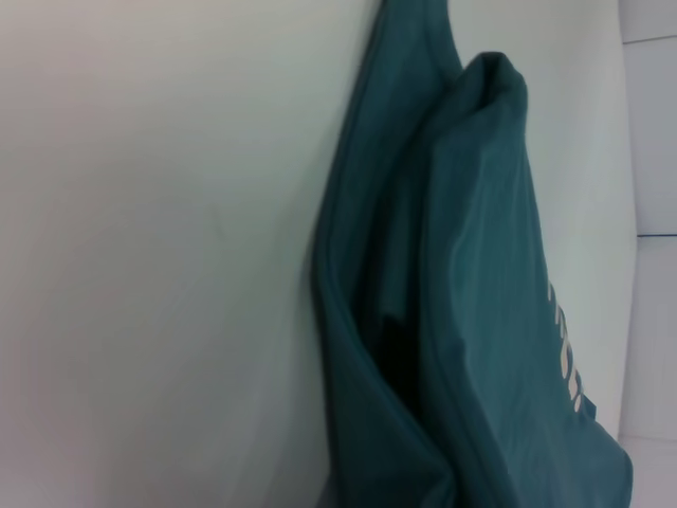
Pixel (x=59, y=157) closer than pixel (x=543, y=220)? Yes or no?

yes

need distance pixel (x=59, y=157) to pixel (x=602, y=340)
Use m.

They're about 0.718 meters apart.

Camera distance of pixel (x=114, y=130), in m?

About 0.122 meters.

